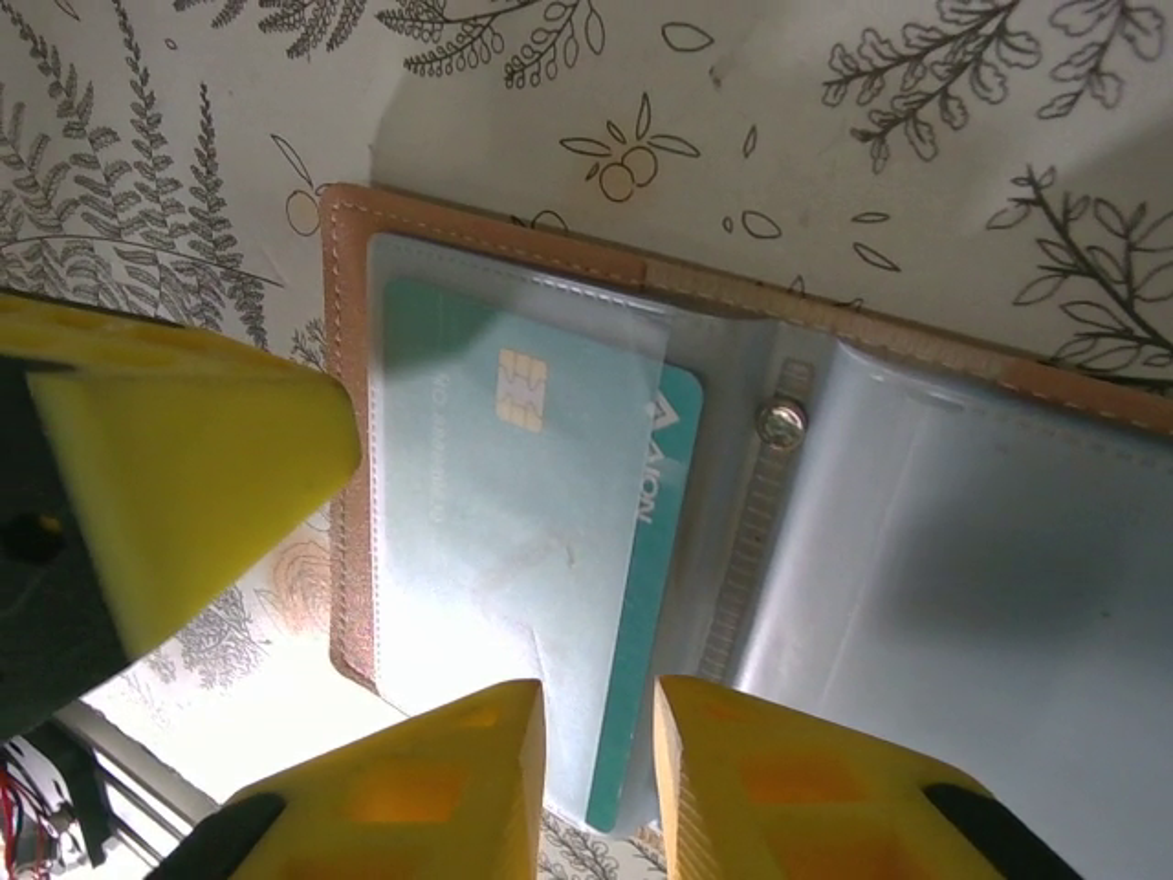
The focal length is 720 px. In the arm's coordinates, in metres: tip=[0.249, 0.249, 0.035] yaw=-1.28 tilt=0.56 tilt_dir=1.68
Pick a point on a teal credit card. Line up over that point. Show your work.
Teal credit card: pixel (532, 495)
Going straight down, the gripper lands at: (649, 655)
Error right in the picture ≈ -0.019 m
Error up in the picture ≈ 0.022 m
Picture right, in the arm's axes = (cos(yaw), sin(yaw)) = (cos(-1.28), sin(-1.28)) = (0.287, -0.958)
Picture up, in the arm's axes = (-sin(yaw), cos(yaw)) = (0.958, 0.287)
Move = error right · picture right + error up · picture up = -0.019 · (0.287, -0.958) + 0.022 · (0.958, 0.287) = (0.016, 0.025) m
Goal = tip + move = (0.249, 0.249) + (0.016, 0.025) = (0.265, 0.274) m
Length of the move = √(0.016² + 0.025²) = 0.030 m
Lined up before moving (within 0.02 m)? 0.030 ≥ 0.02, so no
